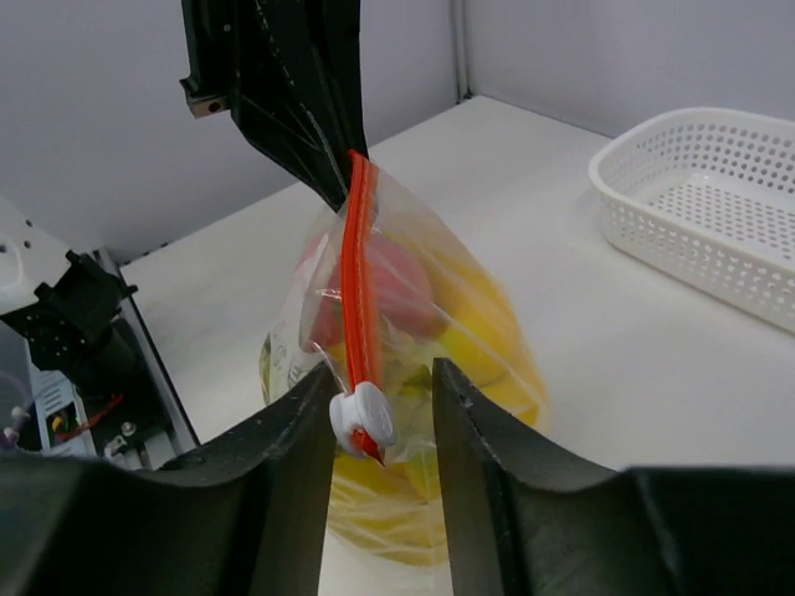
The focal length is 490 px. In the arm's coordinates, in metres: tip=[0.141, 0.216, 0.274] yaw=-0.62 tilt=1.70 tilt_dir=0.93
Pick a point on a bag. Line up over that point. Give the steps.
Bag: pixel (381, 263)
Spot straight below the gripper: (385, 368)
Error right in the picture ≈ -0.001 m
Error up in the picture ≈ 0.042 m
Picture right, in the arm's axes = (cos(yaw), sin(yaw)) = (cos(-0.62), sin(-0.62)) = (0.814, -0.581)
Picture up, in the arm's axes = (-sin(yaw), cos(yaw)) = (0.581, 0.814)
Move = error right × picture right + error up × picture up = -0.001 × (0.814, -0.581) + 0.042 × (0.581, 0.814) = (0.024, 0.035) m
New position = tip + move = (0.141, 0.216) + (0.024, 0.035) = (0.165, 0.251) m
Distance to move = √(0.024² + 0.035²) = 0.042 m
Already lined up (within 0.02 m)? 0.042 ≥ 0.02, so no
